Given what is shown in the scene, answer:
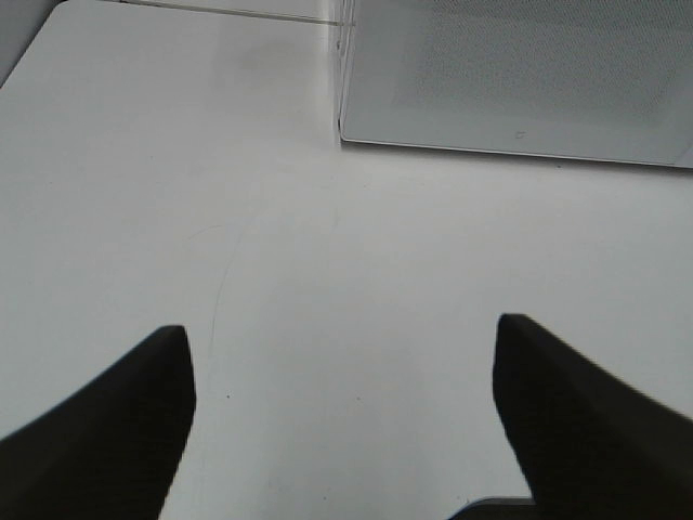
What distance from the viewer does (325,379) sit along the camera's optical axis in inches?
12.07

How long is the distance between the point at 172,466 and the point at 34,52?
1.626 feet

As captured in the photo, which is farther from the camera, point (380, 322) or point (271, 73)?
point (271, 73)

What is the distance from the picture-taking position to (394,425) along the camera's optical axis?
0.29m

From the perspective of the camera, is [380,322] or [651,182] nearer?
[380,322]

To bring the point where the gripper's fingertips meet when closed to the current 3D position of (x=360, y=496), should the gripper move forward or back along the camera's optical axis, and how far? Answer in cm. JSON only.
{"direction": "forward", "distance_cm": 15.1}

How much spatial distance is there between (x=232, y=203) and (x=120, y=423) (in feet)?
1.01

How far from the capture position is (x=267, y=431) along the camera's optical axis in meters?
0.29

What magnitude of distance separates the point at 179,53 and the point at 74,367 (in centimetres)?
31.7

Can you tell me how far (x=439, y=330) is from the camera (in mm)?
334

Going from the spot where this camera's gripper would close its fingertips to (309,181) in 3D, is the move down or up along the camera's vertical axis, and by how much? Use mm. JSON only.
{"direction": "up", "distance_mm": 74}

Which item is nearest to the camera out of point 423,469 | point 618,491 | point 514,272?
point 618,491

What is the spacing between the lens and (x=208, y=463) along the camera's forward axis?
275mm

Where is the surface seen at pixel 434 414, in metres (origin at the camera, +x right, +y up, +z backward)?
(0.050, -0.099, -0.299)

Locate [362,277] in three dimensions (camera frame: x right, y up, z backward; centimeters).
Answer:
(1.2, -2.8, -35.4)

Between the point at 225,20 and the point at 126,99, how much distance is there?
15.4 centimetres

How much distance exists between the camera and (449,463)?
28.5 centimetres

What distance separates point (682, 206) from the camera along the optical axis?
1.408ft

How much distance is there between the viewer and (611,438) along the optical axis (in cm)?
7.5

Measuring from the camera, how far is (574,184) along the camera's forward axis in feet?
1.42

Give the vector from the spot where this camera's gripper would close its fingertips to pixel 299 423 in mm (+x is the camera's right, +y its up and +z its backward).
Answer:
(-24, -69, -169)

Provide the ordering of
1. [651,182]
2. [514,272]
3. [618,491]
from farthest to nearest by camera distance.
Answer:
[651,182] → [514,272] → [618,491]

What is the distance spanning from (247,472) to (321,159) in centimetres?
23.8

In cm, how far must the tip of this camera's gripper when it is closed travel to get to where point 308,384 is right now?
19.2

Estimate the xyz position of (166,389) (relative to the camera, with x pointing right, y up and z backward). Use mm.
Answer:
(-35, -30, -104)

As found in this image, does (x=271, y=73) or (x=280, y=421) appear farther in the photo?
(x=271, y=73)

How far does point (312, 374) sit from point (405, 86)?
0.699ft
